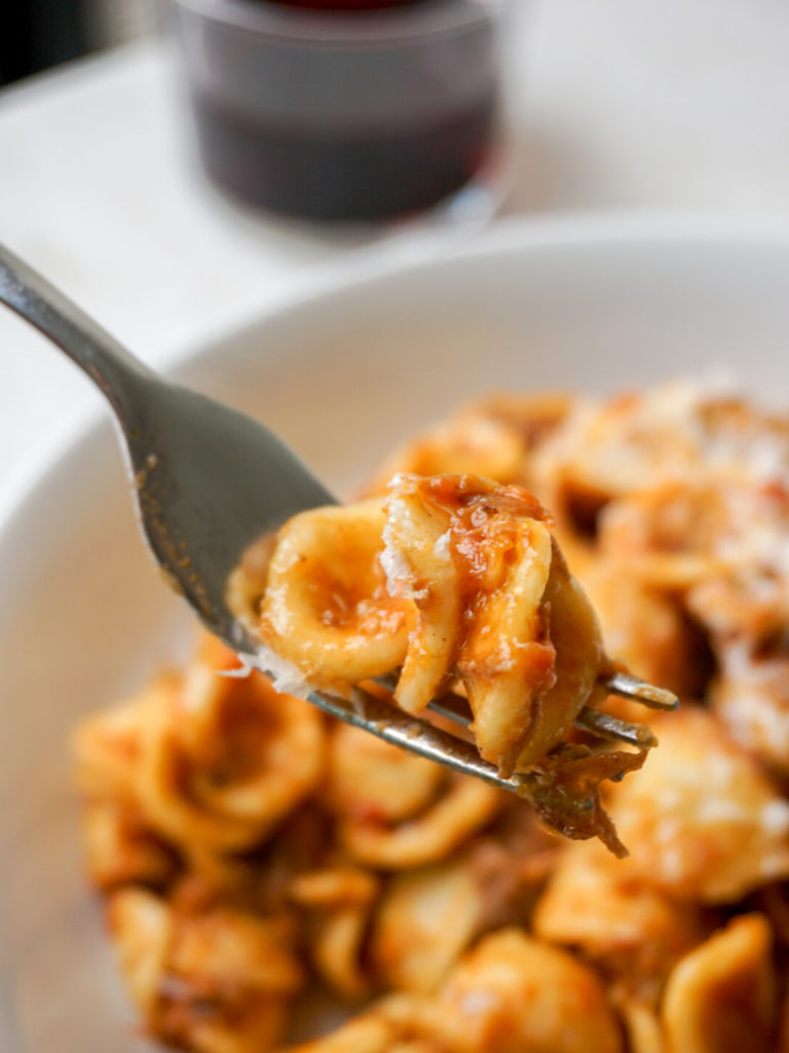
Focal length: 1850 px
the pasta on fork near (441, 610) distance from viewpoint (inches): 8.1
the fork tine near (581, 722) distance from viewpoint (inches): 8.5
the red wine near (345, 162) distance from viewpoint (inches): 15.3
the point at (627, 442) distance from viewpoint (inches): 13.1
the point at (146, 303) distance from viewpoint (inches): 15.9
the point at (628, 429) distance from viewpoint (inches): 13.2
